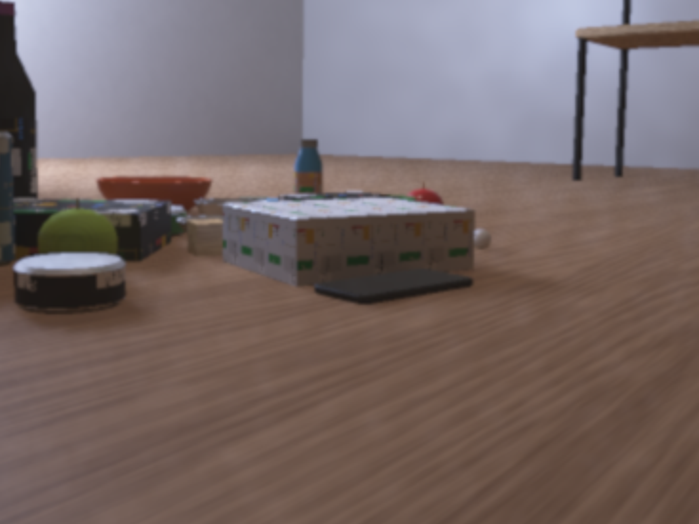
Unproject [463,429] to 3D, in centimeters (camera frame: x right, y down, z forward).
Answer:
(5.5, 8.0, 40.3)

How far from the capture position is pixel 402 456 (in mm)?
369

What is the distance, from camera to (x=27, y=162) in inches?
42.33

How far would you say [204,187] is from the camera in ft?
4.329

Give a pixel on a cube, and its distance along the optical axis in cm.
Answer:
[204, 237], 91.6 cm

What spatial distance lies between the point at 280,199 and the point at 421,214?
0.241 m

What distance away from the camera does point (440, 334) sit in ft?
1.927

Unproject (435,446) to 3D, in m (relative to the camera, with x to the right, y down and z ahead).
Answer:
(0.039, 0.083, 0.380)

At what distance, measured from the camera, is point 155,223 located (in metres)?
0.933

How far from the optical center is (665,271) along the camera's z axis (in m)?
0.874

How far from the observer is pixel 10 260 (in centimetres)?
83.6

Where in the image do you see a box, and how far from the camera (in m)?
[345, 239], 0.772 m

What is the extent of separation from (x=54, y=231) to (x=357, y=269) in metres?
0.277

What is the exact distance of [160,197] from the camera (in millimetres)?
1269

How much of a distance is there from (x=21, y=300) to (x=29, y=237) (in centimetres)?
25.9
